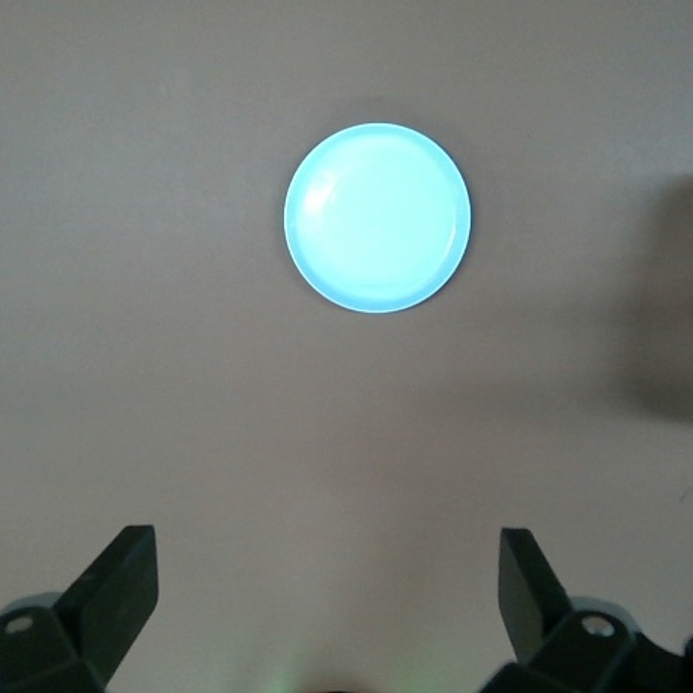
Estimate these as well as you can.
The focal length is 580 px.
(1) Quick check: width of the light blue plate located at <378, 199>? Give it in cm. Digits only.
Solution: 18.2
